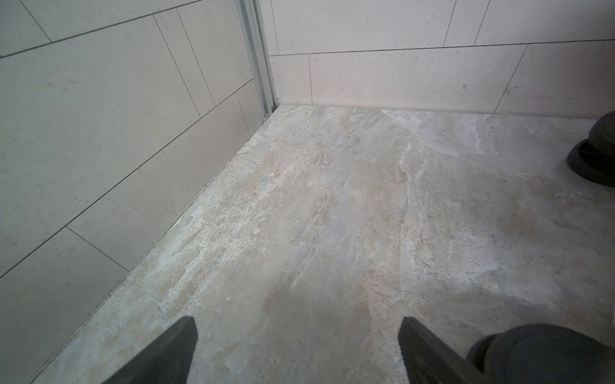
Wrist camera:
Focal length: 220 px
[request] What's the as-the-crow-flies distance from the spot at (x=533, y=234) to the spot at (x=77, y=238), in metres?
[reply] Measured point to point, the spot at (x=533, y=234) and the spot at (x=77, y=238) are 0.417 m apart.
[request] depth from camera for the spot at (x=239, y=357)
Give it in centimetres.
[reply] Looking through the camera, the spot at (x=239, y=357) is about 15.4 cm away.
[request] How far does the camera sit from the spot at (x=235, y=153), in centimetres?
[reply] The camera is separated from the spot at (x=235, y=153) by 37.7 cm.
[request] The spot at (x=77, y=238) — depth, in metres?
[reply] Measured from the camera, the spot at (x=77, y=238) is 0.207 m away.
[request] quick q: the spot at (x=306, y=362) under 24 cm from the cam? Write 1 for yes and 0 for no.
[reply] 1
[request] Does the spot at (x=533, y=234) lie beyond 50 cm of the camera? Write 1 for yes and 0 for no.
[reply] 0
